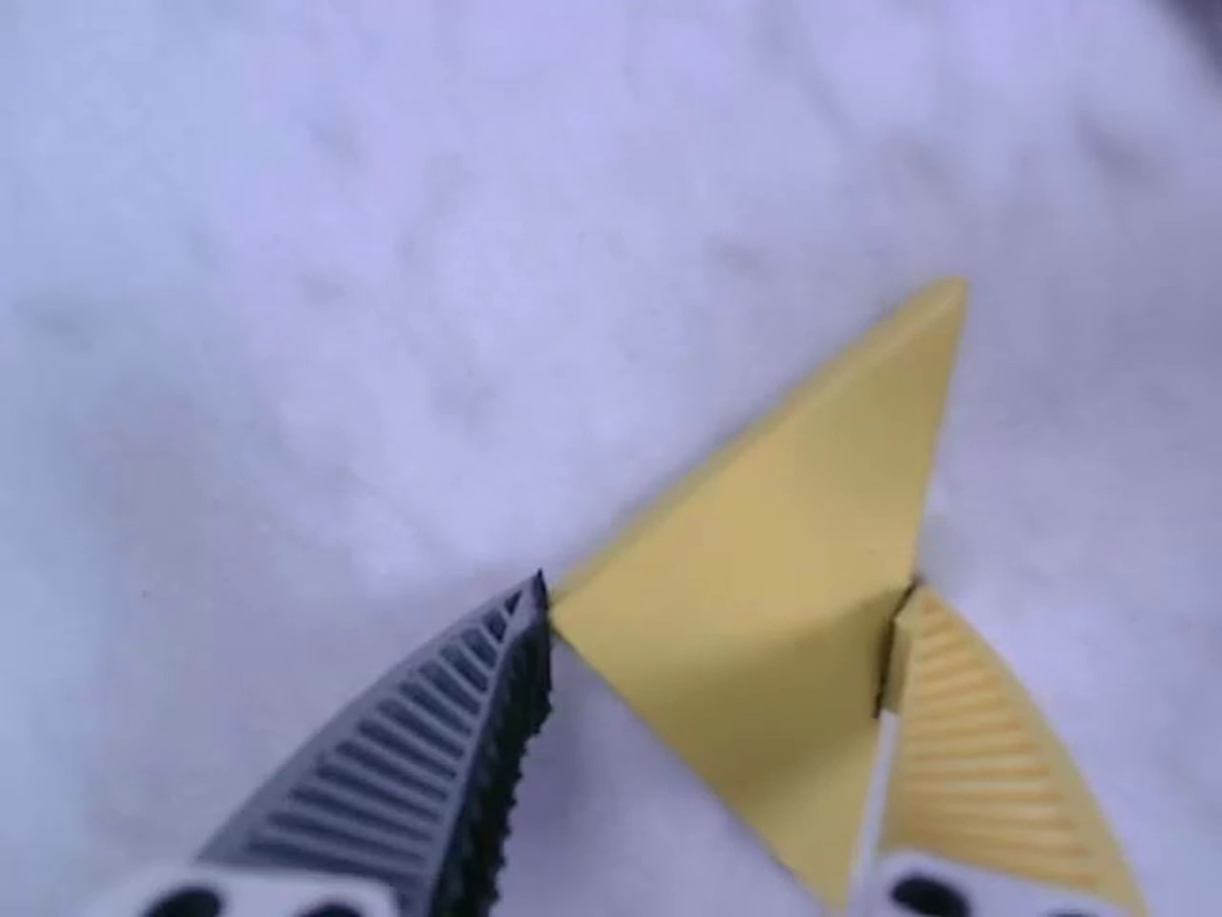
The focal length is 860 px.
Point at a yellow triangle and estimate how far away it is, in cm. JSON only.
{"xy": [732, 616], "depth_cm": 11.8}
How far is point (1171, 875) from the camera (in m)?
0.13
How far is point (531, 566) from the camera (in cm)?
12.7
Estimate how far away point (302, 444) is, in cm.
12.5
